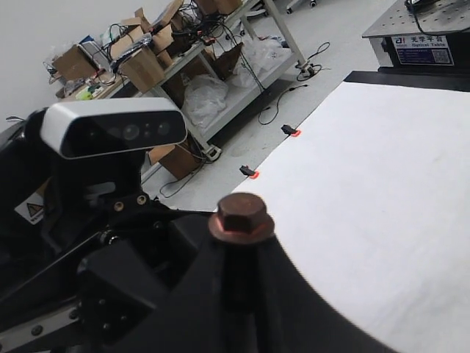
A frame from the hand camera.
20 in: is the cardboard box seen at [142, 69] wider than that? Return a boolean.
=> False
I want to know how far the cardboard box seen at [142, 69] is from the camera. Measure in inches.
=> Approximately 90.0 in
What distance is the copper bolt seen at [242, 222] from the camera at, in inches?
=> Approximately 4.5 in
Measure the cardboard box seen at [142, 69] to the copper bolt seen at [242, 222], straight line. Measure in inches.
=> Approximately 91.9 in
